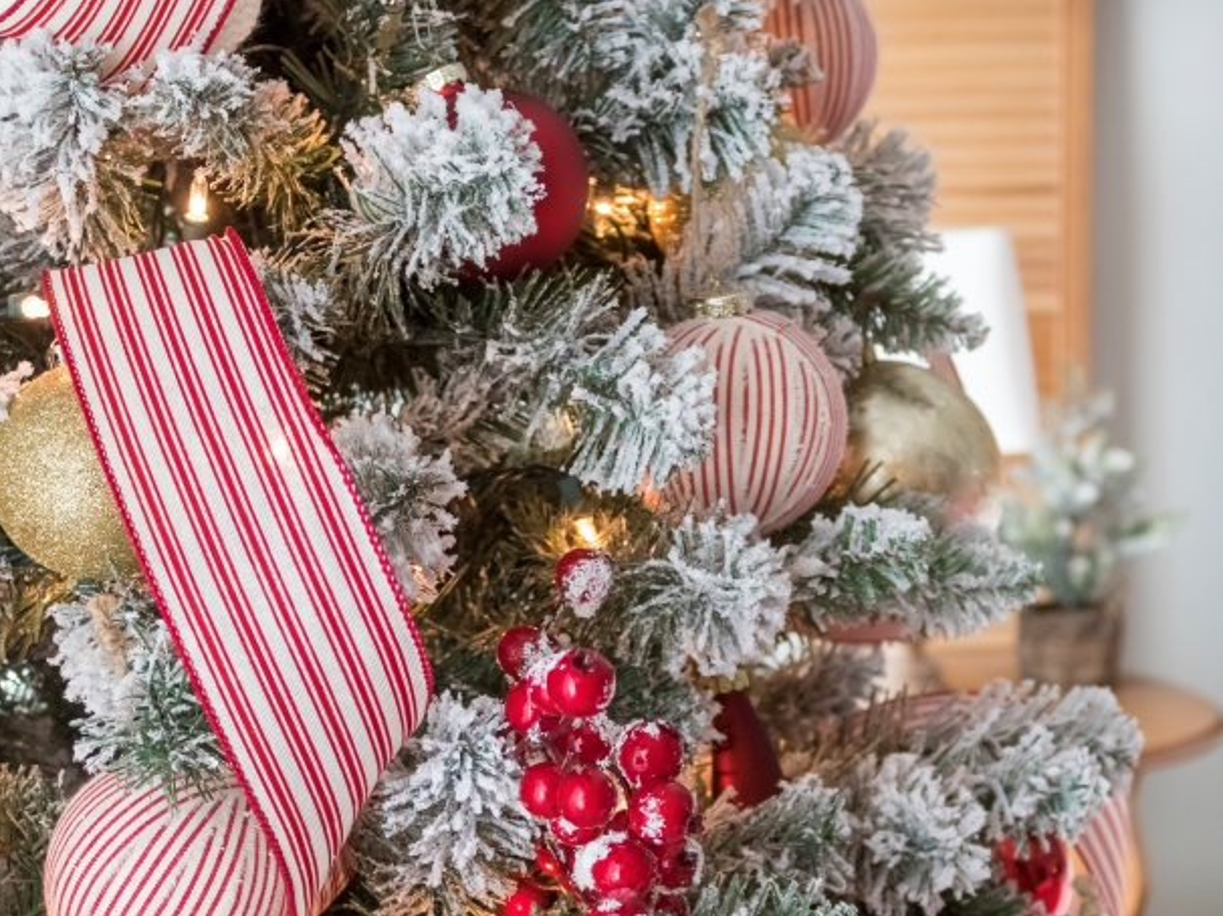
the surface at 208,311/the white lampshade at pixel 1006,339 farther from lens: the white lampshade at pixel 1006,339
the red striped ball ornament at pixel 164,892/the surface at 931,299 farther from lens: the surface at 931,299
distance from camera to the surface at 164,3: 94.7 cm
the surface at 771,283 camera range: 110.7 cm
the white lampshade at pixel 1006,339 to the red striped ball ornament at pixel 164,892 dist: 133.8 cm
